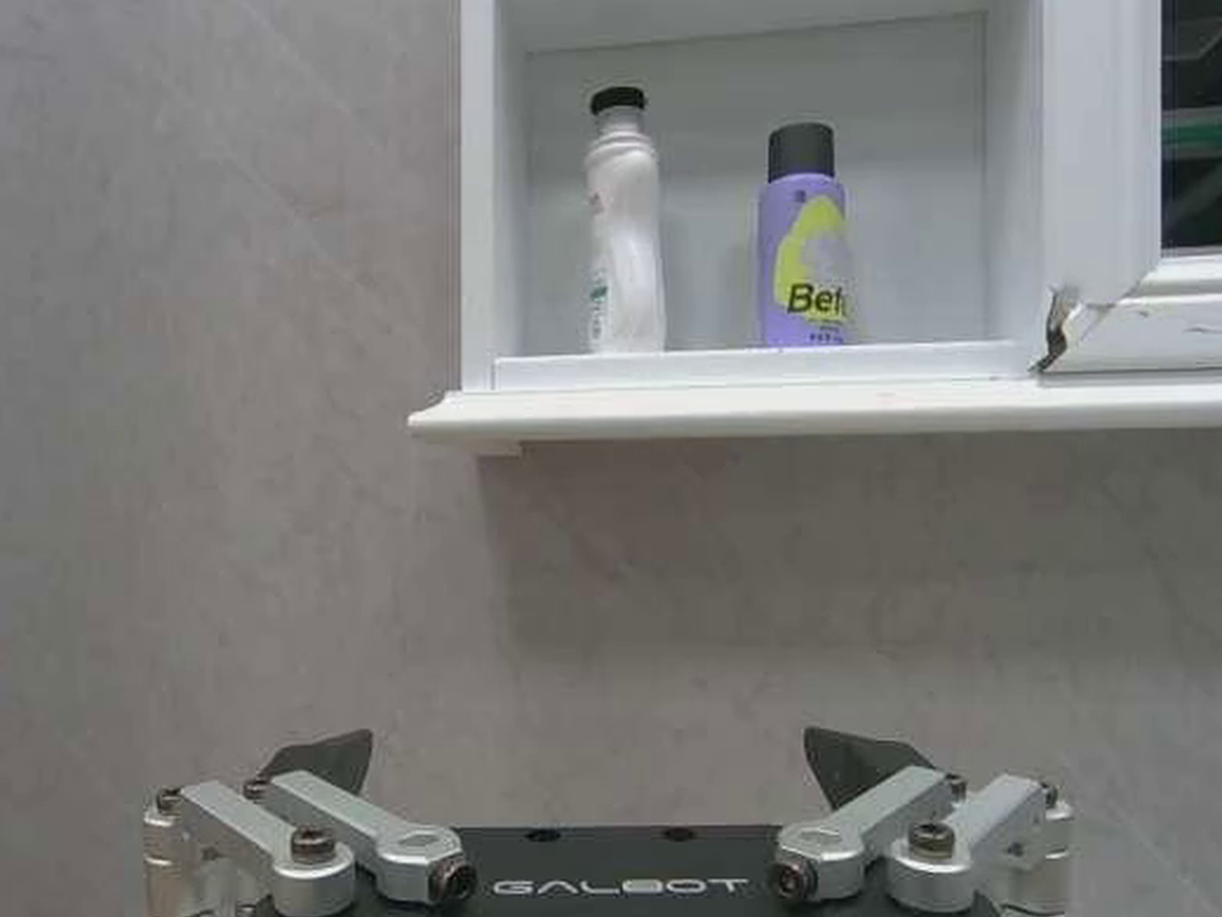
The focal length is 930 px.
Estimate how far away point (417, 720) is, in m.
0.585
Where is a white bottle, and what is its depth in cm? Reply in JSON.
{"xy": [621, 222], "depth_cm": 48.5}
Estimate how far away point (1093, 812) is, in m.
0.510
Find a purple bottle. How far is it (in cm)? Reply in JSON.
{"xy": [802, 238], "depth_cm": 46.6}
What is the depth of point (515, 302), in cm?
52.4
